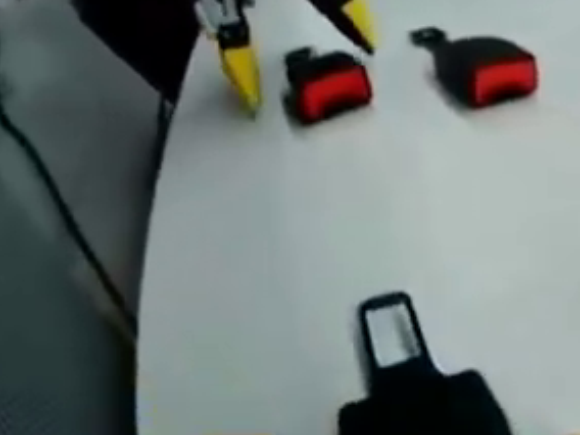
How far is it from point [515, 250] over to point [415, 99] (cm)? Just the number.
14.8
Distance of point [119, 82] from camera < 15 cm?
no
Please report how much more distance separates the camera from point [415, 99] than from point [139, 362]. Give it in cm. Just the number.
8.8
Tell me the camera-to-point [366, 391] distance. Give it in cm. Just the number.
14.1
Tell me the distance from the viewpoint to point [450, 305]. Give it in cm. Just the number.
15.5
